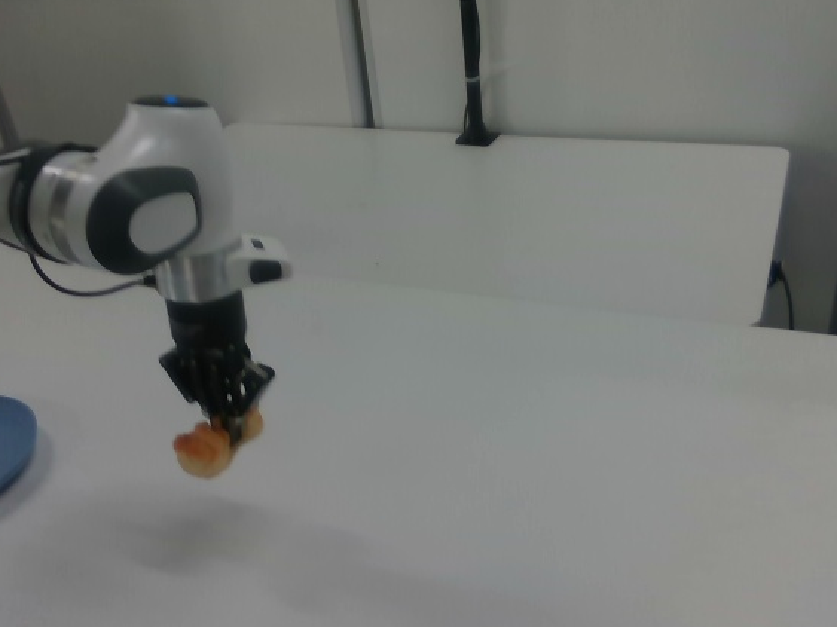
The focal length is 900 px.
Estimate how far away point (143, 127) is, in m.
0.758
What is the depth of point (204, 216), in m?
0.807
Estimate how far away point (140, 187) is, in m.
0.727
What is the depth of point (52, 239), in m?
0.746
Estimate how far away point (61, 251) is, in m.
0.752
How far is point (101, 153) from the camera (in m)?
0.747
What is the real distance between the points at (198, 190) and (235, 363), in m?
0.184
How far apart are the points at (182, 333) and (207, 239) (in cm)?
10.4
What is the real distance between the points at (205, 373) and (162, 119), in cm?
27.1
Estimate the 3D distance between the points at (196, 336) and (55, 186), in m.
0.199
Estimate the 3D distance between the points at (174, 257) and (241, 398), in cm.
16.8
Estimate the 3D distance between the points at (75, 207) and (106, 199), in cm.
2.7
